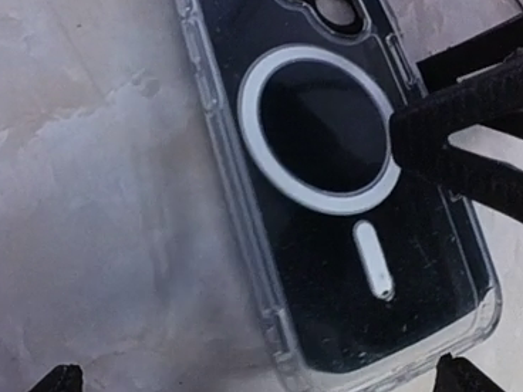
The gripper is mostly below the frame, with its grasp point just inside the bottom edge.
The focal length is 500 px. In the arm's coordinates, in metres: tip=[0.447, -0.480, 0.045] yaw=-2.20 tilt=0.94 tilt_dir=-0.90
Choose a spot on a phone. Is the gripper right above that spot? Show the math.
Phone: pixel (368, 262)
Spot straight below the gripper: (218, 385)
Error right in the image: about 0.042 m
Error up in the image: about 0.033 m
Image right, in the arm's axes = (cos(yaw), sin(yaw)) = (cos(-2.20), sin(-2.20)) = (-0.589, -0.808)
Image up, in the arm's axes = (-sin(yaw), cos(yaw)) = (0.808, -0.589)
Move = error right * image right + error up * image up = 0.042 * (-0.589, -0.808) + 0.033 * (0.808, -0.589) = (0.002, -0.053) m
Target = tip + move = (0.447, -0.480) + (0.002, -0.053) = (0.449, -0.533) m
Distance to move = sqrt(0.002^2 + (-0.053)^2) = 0.053 m
Lined up (within 0.02 m)? 0.053 >= 0.02, so no
